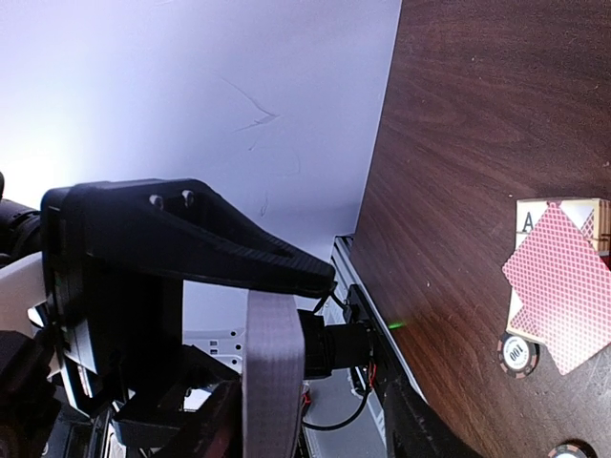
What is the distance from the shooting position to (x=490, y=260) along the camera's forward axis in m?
0.237

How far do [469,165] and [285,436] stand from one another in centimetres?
26.6

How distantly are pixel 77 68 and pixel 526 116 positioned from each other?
0.563 metres

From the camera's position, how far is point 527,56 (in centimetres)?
18.5

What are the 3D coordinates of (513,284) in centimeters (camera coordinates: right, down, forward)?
(13.8, 4.0, 18.8)

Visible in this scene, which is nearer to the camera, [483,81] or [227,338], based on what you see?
[483,81]

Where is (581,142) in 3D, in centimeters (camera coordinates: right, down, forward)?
(17.3, -5.3, 15.1)

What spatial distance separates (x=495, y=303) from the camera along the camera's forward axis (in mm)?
227

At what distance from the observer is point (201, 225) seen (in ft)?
0.420

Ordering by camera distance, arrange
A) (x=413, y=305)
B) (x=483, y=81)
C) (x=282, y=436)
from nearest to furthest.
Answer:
(x=282, y=436), (x=483, y=81), (x=413, y=305)

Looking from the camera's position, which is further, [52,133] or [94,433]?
[94,433]

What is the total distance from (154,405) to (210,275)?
73 mm

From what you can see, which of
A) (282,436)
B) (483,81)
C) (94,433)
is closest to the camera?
(282,436)

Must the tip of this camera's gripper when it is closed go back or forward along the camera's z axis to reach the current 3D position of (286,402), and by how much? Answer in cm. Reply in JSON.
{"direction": "back", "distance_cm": 2.4}

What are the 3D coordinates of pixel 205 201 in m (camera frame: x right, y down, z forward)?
(-0.042, -0.010, 0.126)

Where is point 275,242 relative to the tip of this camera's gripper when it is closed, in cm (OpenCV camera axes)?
(-1.4, -4.9, 2.5)

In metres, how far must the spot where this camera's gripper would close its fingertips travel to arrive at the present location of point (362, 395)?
0.417

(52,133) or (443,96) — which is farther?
(52,133)

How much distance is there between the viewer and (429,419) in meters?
0.068

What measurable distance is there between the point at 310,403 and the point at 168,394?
2.313 feet

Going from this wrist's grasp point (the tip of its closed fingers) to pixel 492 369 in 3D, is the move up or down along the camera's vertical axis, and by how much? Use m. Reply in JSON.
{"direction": "down", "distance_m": 0.064}

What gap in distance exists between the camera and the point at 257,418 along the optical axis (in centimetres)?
6.7

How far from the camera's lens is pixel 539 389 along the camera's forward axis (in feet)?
0.557

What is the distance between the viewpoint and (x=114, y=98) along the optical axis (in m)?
0.401

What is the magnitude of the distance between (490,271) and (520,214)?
0.224 ft

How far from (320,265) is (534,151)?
0.632 feet

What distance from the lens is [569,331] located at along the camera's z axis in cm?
14.0
